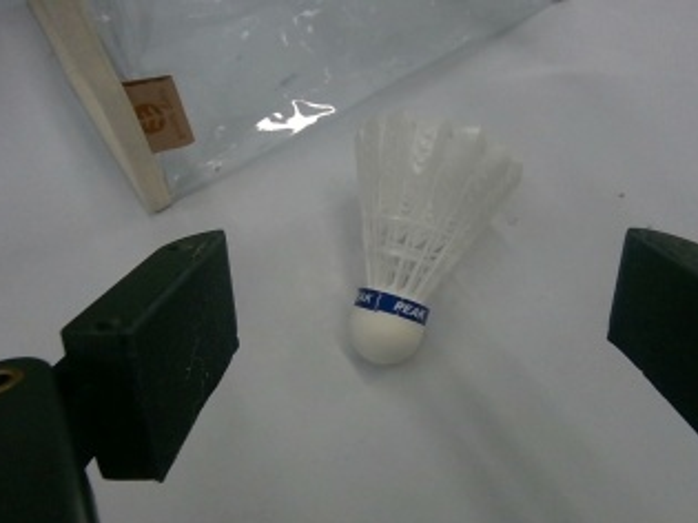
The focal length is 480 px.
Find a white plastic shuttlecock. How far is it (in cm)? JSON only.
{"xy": [437, 176], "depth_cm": 15.5}
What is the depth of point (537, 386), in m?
0.17
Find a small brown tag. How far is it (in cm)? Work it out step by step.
Position in the image: (154, 94)
Endpoints: (146, 79), (173, 147)
Span in pixels = √((173 − 146)² + (147 − 79)²) = 73 px
Physical span ≈ 2.9 cm
Depth = focal length × physical span ÷ span in pixels = 480 × 2.9 ÷ 73 = 19.1 cm
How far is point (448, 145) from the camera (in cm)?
15.4
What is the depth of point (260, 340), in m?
0.18
